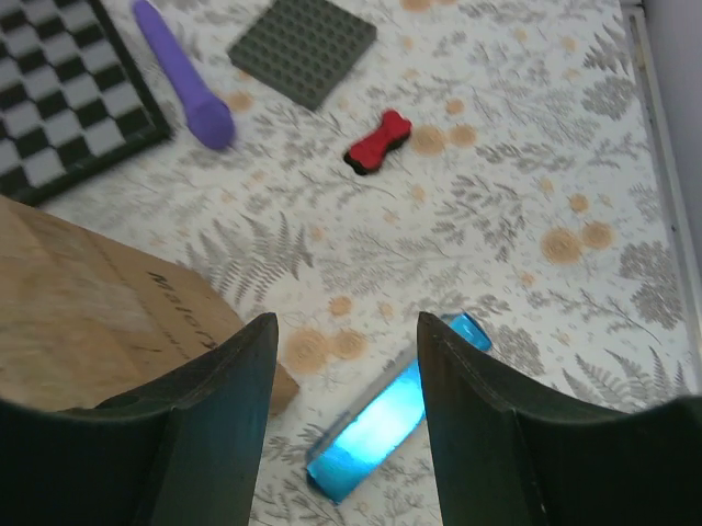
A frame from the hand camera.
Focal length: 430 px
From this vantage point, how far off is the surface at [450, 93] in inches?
19.6
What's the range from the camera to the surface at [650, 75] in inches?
19.7
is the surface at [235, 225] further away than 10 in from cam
Yes.
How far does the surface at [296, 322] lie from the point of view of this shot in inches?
16.8
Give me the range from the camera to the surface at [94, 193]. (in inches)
18.7
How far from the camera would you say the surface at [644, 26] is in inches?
20.8
